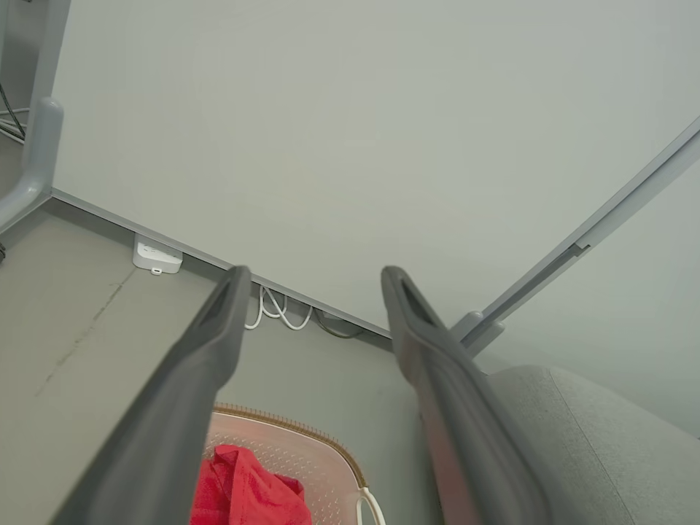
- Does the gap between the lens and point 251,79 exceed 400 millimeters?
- Yes
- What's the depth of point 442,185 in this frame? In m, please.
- 0.663 meters
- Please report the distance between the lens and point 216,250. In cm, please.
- 70.9 centimeters
